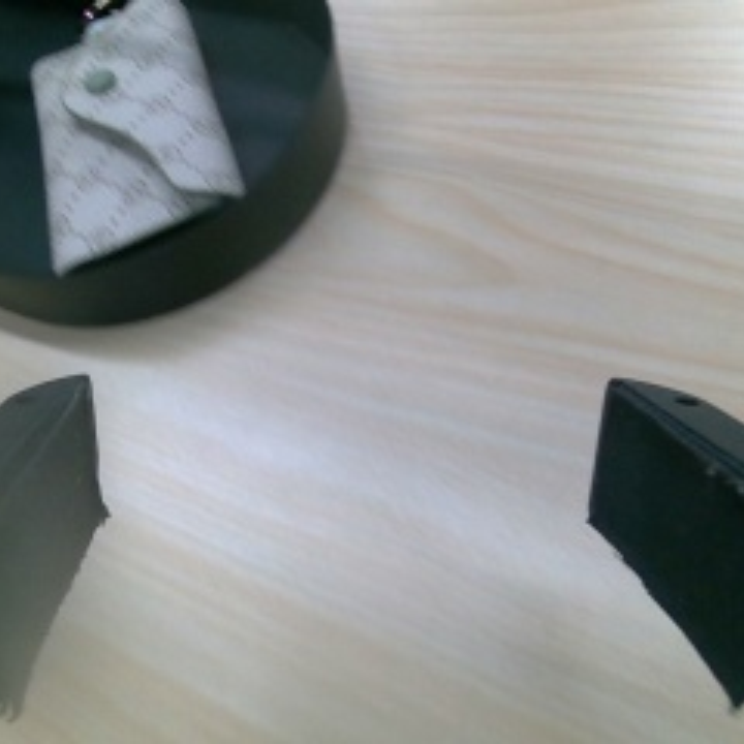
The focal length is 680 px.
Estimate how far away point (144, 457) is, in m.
0.187
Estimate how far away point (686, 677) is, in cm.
13.5
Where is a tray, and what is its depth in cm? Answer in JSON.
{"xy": [311, 141], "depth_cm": 19.7}
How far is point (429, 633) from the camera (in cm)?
15.0
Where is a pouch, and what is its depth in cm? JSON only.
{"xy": [134, 125], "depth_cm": 21.4}
